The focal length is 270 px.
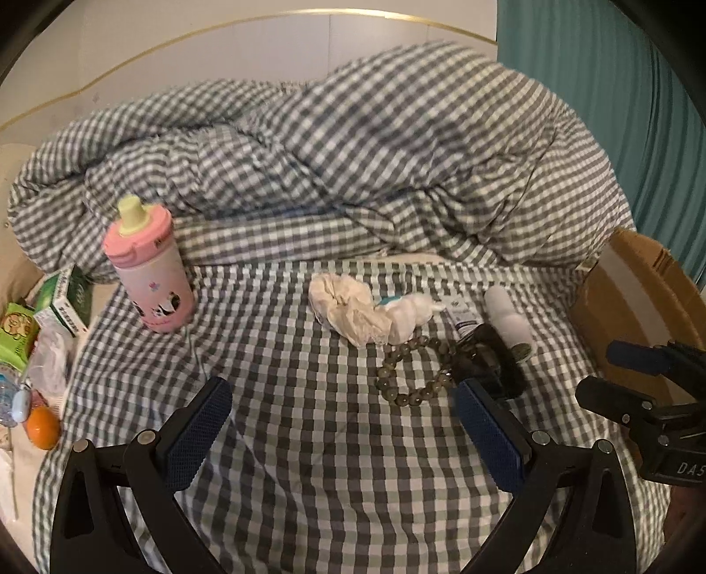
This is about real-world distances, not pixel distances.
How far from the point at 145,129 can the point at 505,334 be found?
0.535 m

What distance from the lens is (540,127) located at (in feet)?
0.877

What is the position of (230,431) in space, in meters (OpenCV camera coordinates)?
(-0.093, 0.107, 0.195)

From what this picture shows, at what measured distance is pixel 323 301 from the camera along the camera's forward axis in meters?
0.263

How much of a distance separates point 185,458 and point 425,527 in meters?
0.183

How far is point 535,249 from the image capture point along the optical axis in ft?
1.060

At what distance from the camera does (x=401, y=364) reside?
0.255m

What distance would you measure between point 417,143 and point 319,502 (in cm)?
36.8

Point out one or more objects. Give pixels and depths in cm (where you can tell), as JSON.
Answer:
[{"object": "bracelet", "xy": [415, 371]}, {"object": "pink sippy bottle", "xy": [148, 270], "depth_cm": 22.2}, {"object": "orange", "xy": [42, 426]}, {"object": "heaped checked duvet", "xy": [353, 168], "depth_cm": 28.2}, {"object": "teal curtain", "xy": [618, 88]}, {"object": "snack packet", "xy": [16, 336]}]

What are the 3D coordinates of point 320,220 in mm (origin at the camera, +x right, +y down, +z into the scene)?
(-28, -104, 338)

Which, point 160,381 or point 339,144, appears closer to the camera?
point 160,381

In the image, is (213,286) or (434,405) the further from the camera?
(213,286)

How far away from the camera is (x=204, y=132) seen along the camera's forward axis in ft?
0.967

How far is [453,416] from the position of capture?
0.214 metres

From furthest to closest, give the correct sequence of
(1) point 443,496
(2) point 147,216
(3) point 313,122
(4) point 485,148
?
(4) point 485,148
(3) point 313,122
(2) point 147,216
(1) point 443,496

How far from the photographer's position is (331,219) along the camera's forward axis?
1.115ft

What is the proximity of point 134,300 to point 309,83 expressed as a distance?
318 mm

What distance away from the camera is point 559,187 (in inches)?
11.02
